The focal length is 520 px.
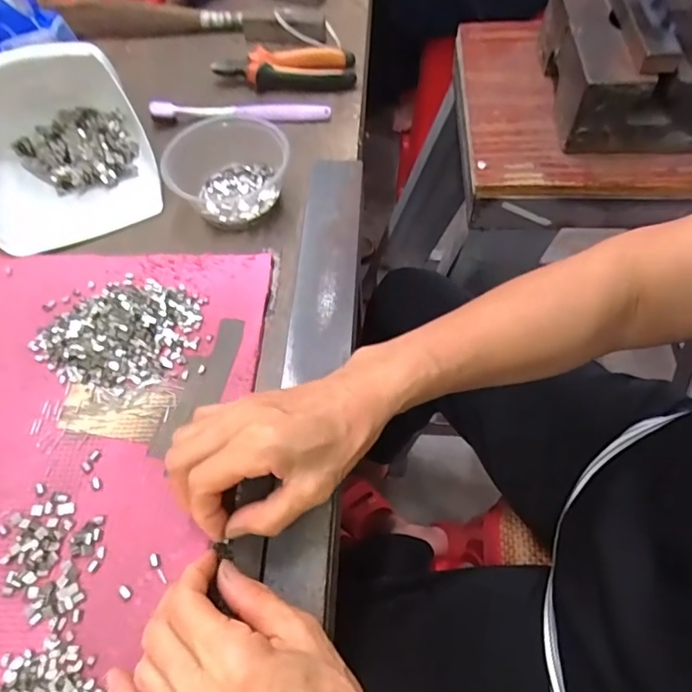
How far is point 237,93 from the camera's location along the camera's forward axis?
22.53 inches

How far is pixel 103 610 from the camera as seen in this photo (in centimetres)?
30.7

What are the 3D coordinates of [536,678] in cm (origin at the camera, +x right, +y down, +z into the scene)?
(17.2, 30.1, 47.4)

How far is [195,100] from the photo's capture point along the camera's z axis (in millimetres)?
578

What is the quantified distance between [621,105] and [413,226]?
1.806 ft

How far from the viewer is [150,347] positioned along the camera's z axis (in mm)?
392

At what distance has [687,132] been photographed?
0.52m

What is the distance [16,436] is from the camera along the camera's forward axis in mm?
366

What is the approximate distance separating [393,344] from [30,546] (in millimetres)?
258

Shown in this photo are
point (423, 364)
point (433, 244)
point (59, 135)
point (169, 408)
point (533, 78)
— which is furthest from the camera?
point (433, 244)

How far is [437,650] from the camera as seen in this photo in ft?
1.62

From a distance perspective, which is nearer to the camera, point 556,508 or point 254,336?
point 254,336

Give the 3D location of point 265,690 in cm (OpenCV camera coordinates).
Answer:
(-3.5, 15.0, 22.8)

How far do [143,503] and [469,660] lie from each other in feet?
1.13

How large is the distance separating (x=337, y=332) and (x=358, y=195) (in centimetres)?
14.1

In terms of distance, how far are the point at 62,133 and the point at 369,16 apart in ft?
1.32

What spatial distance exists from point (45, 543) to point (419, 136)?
4.128 ft

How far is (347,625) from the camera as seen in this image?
0.50m

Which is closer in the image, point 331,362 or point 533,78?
point 331,362

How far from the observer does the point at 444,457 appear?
41.02 inches

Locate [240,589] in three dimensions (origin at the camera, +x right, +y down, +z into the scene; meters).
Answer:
(-0.057, 0.131, 0.281)

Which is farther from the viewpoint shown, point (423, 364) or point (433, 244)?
point (433, 244)

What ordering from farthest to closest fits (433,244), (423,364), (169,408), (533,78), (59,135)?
(433,244) → (533,78) → (59,135) → (169,408) → (423,364)
